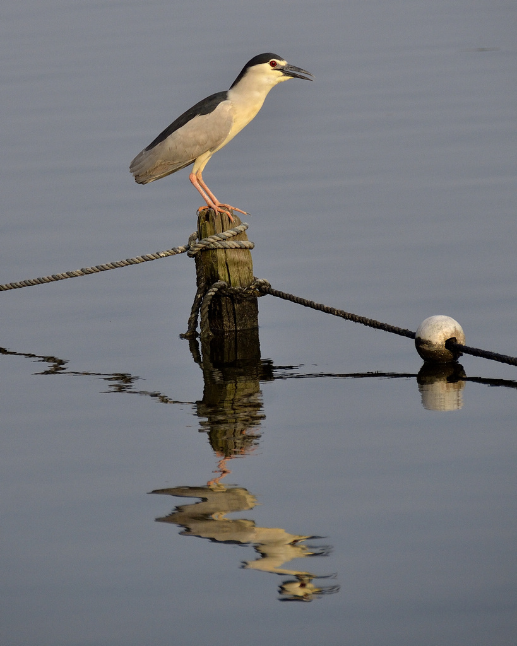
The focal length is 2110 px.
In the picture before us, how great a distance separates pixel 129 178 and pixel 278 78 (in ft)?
25.2

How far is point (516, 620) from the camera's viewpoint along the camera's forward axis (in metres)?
7.67

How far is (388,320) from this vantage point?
15.0 metres

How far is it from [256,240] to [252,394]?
645 cm

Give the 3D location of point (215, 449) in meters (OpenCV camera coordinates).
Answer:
(-0.22, 0.64, 10.77)

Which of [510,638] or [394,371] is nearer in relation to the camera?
[510,638]

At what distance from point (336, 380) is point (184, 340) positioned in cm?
240

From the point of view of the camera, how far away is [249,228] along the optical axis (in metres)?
19.6

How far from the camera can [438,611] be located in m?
7.81

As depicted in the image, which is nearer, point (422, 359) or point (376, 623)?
point (376, 623)

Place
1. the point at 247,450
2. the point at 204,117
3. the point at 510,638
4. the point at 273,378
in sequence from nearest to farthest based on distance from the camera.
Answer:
the point at 510,638 < the point at 247,450 < the point at 273,378 < the point at 204,117

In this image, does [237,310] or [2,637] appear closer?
[2,637]

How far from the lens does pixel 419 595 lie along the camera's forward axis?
8000 millimetres

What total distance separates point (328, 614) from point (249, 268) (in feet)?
22.9

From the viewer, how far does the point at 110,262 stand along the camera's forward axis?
16.5 meters

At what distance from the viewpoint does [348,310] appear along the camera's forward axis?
15.6 meters

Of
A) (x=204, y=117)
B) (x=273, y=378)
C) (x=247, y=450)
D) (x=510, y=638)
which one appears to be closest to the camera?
(x=510, y=638)

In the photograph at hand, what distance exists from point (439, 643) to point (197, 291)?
7670mm

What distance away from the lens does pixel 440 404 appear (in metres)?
11.9

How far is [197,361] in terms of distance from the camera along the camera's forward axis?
46.3 feet

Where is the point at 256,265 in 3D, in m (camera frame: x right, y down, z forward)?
(-0.02, -0.48, 17.75)

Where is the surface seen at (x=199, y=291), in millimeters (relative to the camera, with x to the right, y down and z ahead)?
(-415, -221, 14953)

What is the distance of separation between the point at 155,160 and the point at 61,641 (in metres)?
8.41
